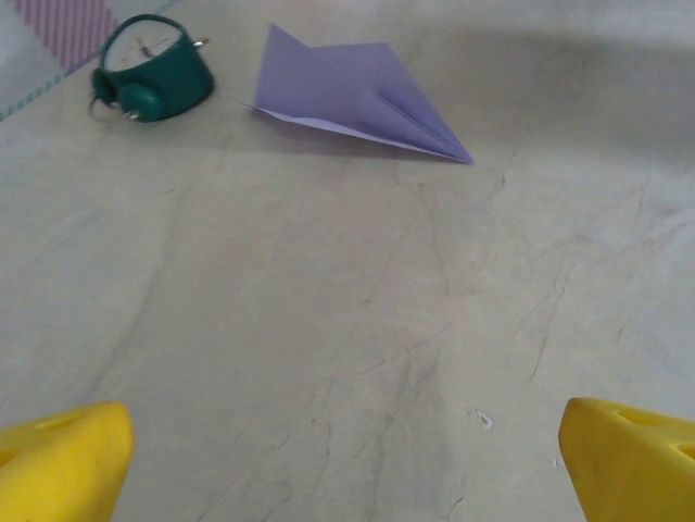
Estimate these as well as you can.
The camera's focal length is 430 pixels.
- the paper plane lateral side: right
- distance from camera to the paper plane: 316mm
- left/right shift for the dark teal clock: left: 157mm
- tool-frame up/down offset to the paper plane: up: 48mm
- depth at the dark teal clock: 354mm
